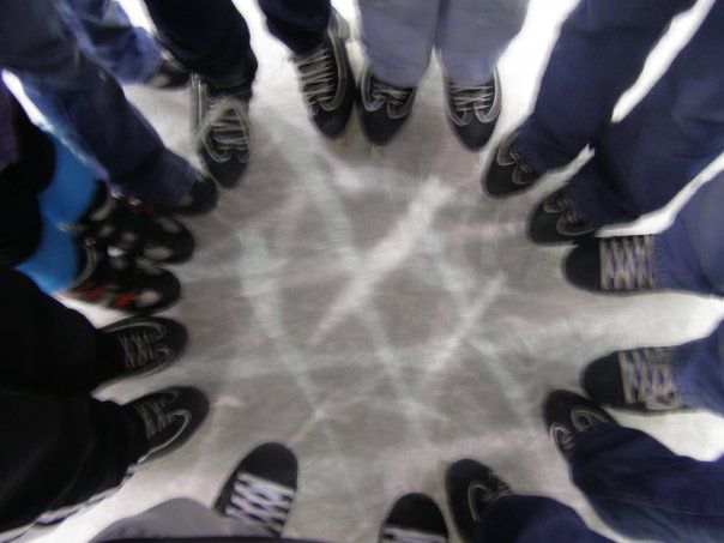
The straight-line distance between the skate laces at <260, 502> and the surface at <41, 172> is 0.50 meters.
Between the surface at <41, 172> and the skate laces at <260, 502>, the one more in the foreground is the surface at <41, 172>.
Of the surface at <38, 253> and the surface at <331, 86>, the one farther from the camera is the surface at <331, 86>.
The camera's distance to the surface at <652, 390> comes out to 0.93 meters.
The vector from the surface at <652, 390> to the surface at <38, 253> has a length of 0.79 meters.
